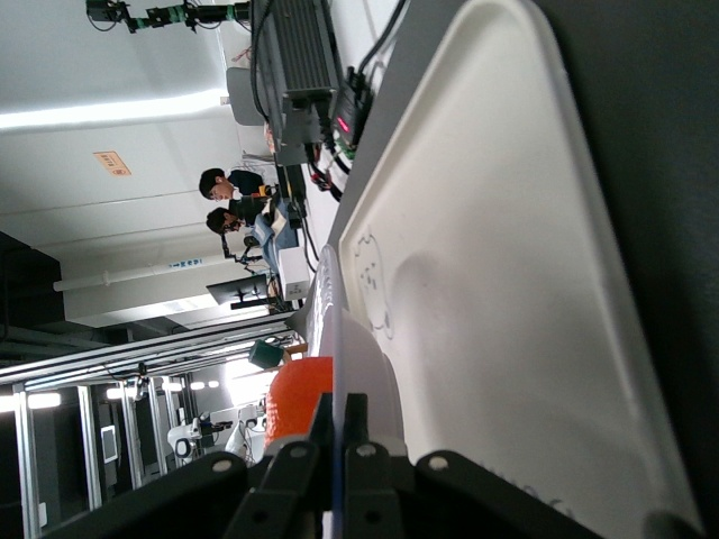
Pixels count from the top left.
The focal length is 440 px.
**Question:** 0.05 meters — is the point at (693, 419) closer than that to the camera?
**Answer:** No.

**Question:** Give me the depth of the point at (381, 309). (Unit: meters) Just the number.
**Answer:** 0.382

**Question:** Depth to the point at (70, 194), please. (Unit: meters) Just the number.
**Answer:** 3.902

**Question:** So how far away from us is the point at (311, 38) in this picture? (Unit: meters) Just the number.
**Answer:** 0.413

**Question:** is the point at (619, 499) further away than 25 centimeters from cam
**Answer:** No.

